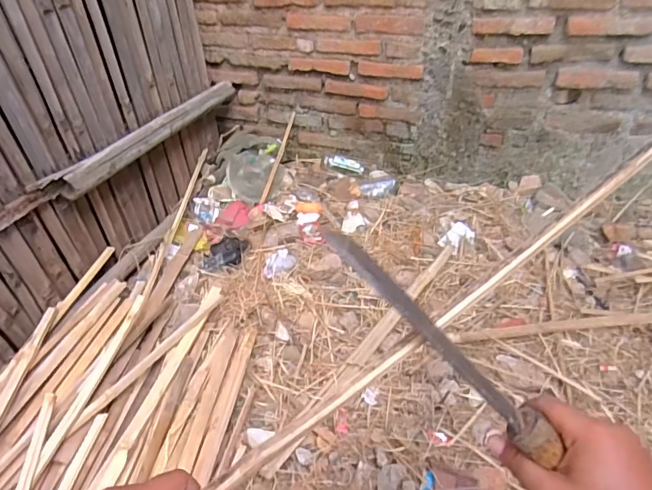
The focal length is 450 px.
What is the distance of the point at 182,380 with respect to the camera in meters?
0.937

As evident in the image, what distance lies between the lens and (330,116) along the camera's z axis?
61.76 inches

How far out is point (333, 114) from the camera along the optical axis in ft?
5.108

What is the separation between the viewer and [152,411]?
0.869 meters

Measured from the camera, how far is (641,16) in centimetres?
120.0

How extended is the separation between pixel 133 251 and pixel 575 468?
1.178m

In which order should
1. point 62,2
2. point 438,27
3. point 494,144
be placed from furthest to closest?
point 494,144 → point 438,27 → point 62,2

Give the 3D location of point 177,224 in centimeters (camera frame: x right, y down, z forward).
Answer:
(-44.1, -6.2, 133.6)

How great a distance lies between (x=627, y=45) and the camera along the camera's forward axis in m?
1.250

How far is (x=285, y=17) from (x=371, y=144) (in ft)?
1.600

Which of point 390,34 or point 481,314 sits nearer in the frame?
point 481,314

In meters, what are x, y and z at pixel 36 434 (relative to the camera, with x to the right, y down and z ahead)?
(-0.511, 0.334, 0.793)

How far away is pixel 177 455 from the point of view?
2.700 feet

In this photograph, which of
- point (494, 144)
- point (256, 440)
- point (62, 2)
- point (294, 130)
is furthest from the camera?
point (294, 130)

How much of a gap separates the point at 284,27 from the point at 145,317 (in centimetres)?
99.0

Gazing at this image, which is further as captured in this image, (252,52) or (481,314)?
(252,52)

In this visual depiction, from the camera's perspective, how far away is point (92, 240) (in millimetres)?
1135

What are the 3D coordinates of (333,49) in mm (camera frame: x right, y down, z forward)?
(25, -623, 1436)

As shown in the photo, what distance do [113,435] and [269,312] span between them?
1.362 ft

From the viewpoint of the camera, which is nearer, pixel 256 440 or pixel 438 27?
pixel 256 440

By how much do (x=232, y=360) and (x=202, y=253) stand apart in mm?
420

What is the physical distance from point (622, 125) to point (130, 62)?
1.417m

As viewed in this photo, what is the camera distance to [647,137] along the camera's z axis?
1335mm
